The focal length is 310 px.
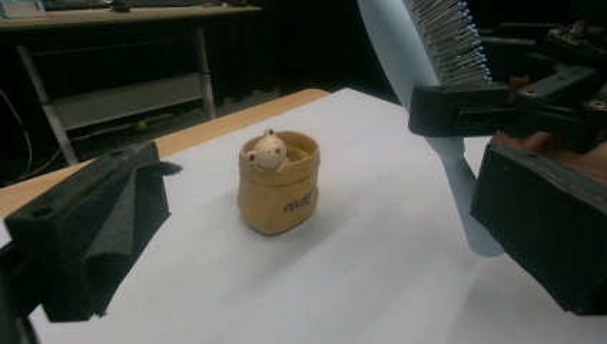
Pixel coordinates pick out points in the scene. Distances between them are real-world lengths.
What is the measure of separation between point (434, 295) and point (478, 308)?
0.041 m

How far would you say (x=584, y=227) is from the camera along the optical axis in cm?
6.3

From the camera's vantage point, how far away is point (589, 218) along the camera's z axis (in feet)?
0.203

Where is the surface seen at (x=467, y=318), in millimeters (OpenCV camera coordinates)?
(155, 139, 292)

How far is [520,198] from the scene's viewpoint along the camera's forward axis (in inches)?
3.05

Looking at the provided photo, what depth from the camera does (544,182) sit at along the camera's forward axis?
2.78 inches

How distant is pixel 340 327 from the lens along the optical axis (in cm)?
28.1

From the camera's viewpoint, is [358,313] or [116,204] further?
[358,313]

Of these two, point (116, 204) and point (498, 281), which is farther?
point (498, 281)

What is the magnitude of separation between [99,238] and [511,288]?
1.240ft

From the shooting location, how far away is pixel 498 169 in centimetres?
8.3

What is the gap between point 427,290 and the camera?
0.317 m

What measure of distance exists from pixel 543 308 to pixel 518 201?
12.25 inches

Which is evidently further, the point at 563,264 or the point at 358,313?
the point at 358,313

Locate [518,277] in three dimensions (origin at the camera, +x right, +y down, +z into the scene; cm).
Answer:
(23.0, 11.2, 32.9)

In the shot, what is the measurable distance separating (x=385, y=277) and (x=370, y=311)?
47mm

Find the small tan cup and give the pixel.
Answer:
(278, 181)

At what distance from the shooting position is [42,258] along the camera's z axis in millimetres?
54
